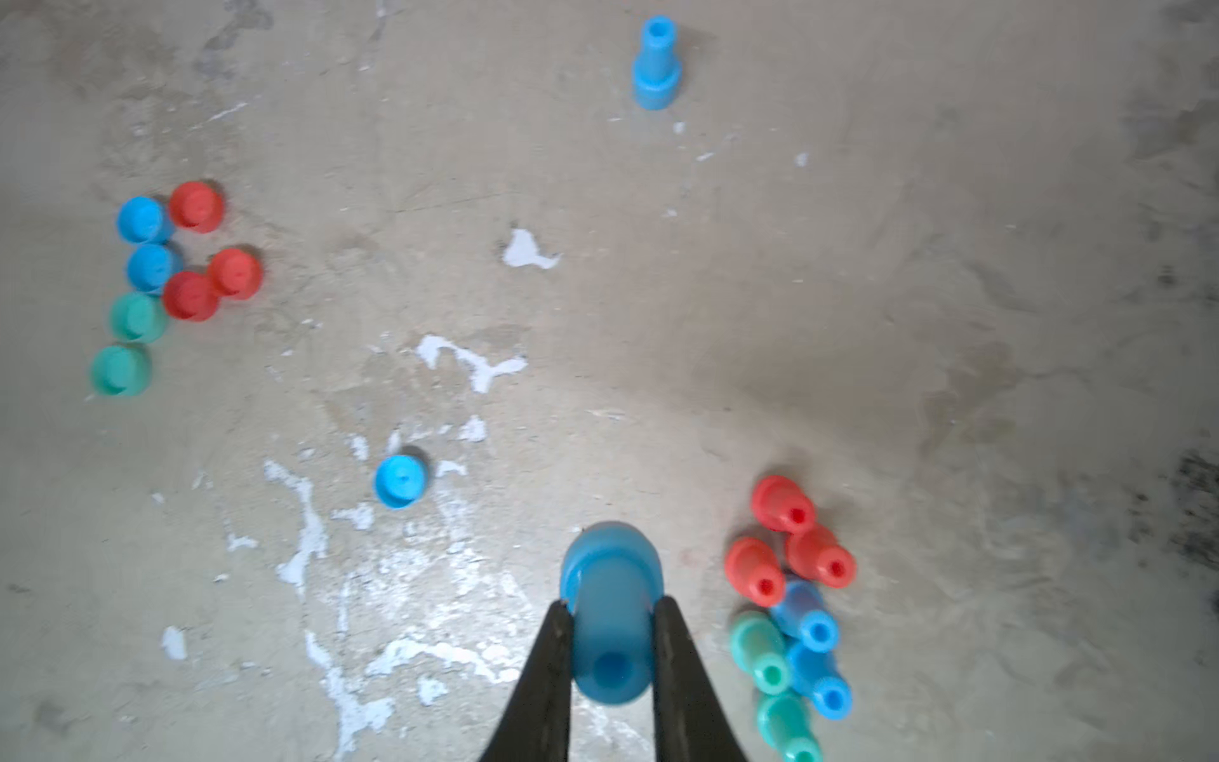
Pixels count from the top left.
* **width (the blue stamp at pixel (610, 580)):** 0.7 inches.
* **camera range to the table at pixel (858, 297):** 9.3 inches.
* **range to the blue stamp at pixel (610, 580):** 3.6 inches.
